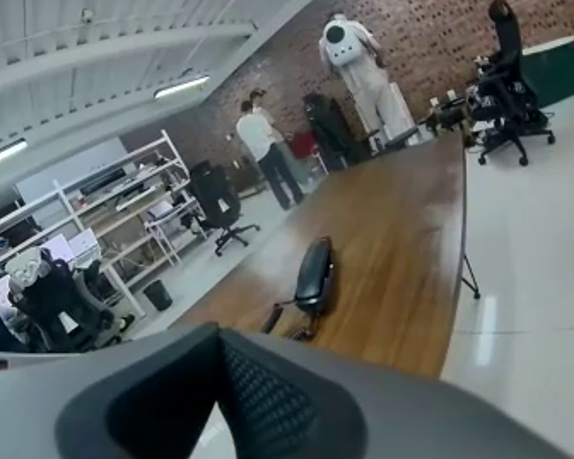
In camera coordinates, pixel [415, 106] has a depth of 299.4 cm.
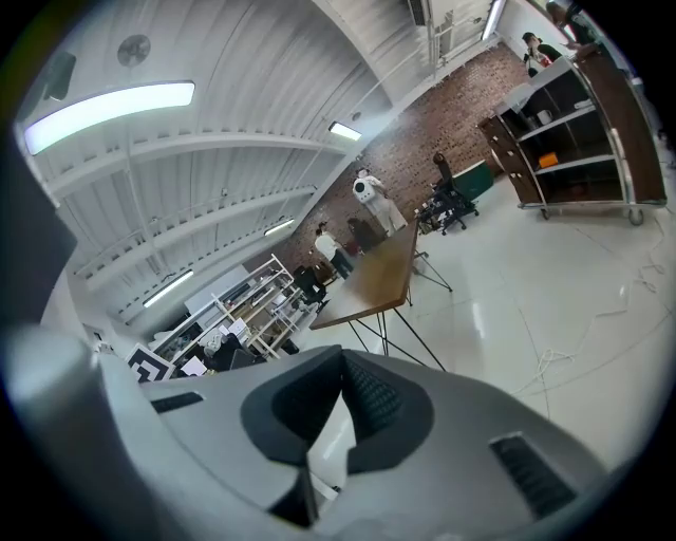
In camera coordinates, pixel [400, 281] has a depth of 51.6 cm.
